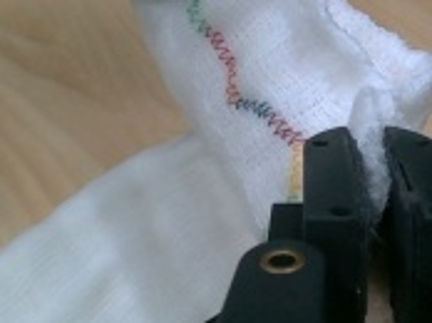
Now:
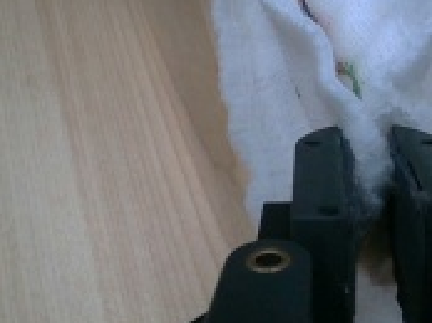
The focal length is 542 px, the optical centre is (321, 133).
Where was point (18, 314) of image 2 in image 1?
out of view
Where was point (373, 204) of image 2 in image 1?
moved
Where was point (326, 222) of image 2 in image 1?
on the gripper
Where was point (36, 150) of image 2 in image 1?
out of view
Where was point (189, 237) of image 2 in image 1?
out of view
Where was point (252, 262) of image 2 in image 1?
on the gripper
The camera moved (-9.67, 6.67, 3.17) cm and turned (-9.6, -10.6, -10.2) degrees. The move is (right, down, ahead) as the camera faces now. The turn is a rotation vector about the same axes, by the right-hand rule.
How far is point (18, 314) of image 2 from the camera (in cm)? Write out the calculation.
Match in image 1: out of view, so can't triangulate
Depth ≈ 12.7 cm
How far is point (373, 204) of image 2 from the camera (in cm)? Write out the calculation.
Match in image 1: it moved, so can't triangulate
Depth ≈ 9.6 cm
